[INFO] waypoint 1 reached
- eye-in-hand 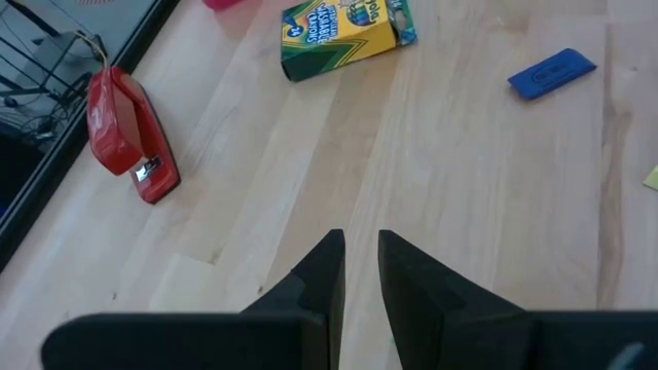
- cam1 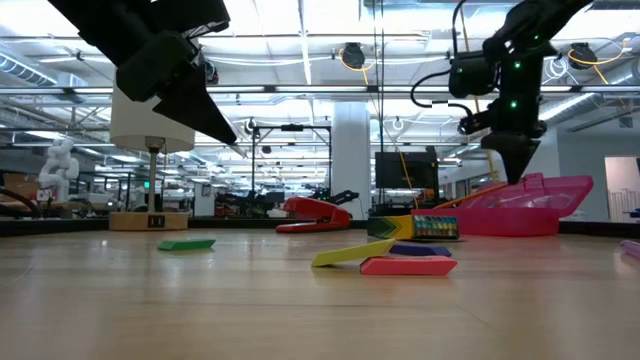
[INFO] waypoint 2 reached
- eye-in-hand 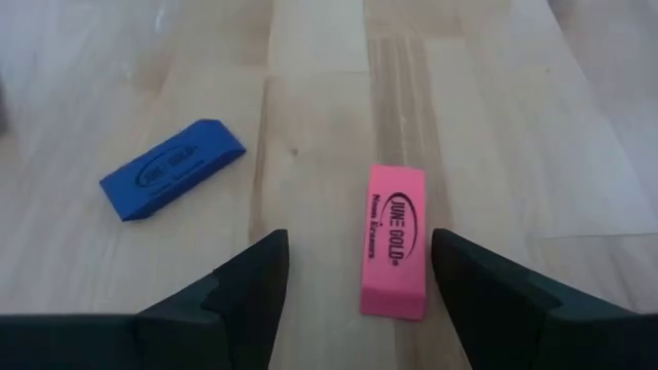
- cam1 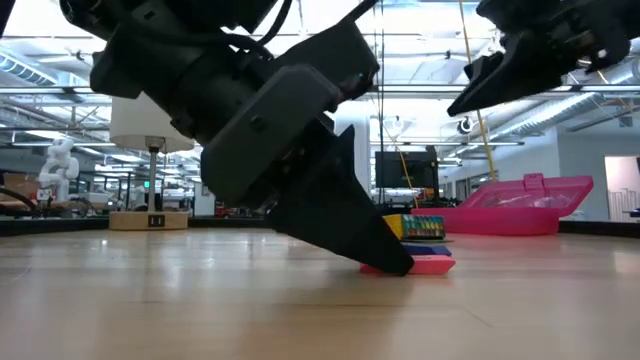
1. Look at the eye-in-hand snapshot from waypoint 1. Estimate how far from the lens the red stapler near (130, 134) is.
282mm
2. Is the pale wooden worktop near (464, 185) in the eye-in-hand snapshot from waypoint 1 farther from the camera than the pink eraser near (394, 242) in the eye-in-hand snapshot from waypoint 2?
yes
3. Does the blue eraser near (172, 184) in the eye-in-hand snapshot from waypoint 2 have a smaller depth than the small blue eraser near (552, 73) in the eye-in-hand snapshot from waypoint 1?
yes
